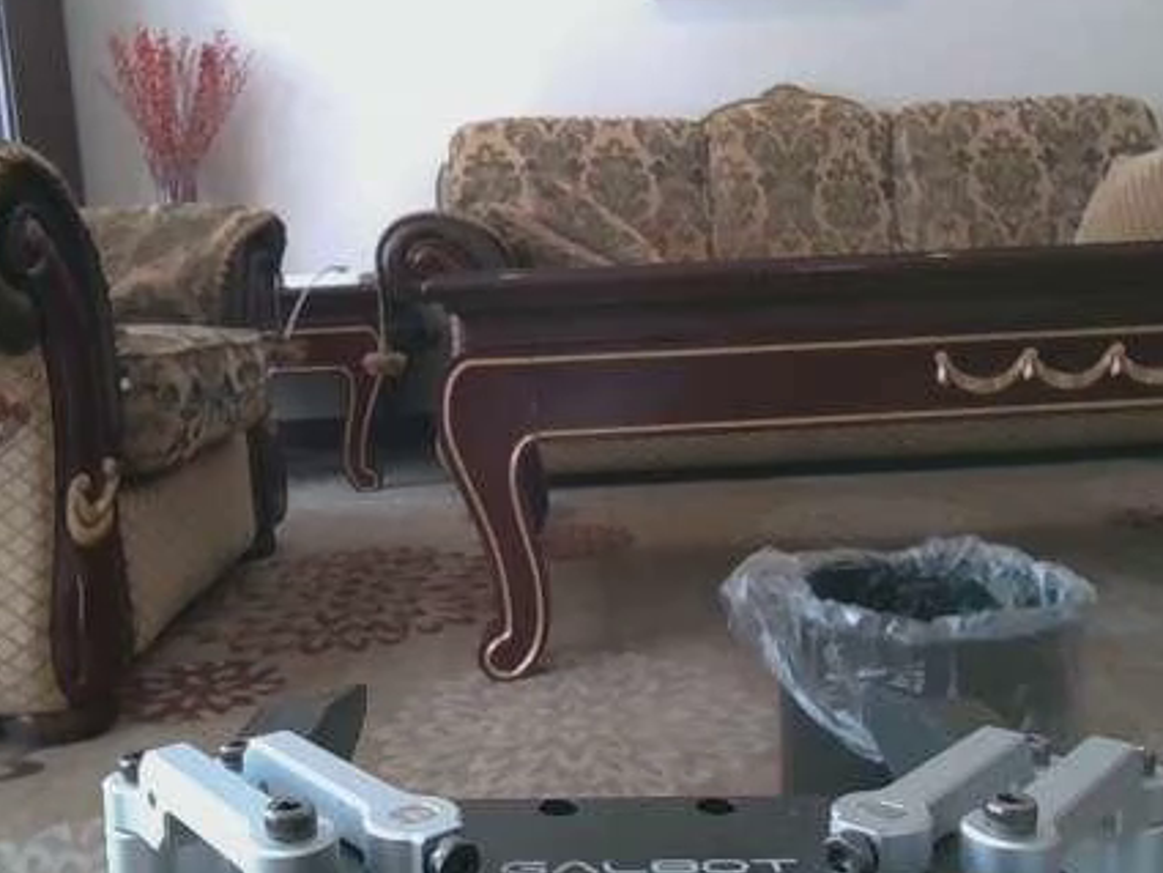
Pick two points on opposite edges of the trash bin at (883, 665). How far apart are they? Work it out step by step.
Physical size ≈ 20.2 cm
Endpoints: (775, 673), (1078, 653)
Apparent size = √((1078 − 775)² + (673 − 653)²) = 304 px
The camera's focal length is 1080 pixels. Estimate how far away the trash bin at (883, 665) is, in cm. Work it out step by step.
Distance = focal length × physical size ÷ apparent size = 1080 × 20.2 ÷ 304 = 71.8 cm
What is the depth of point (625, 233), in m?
2.660
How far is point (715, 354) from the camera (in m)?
1.307
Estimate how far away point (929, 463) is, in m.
2.579
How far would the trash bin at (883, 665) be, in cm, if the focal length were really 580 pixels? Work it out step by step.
Distance = focal length × physical size ÷ apparent size = 580 × 20.2 ÷ 304 = 38.5 cm
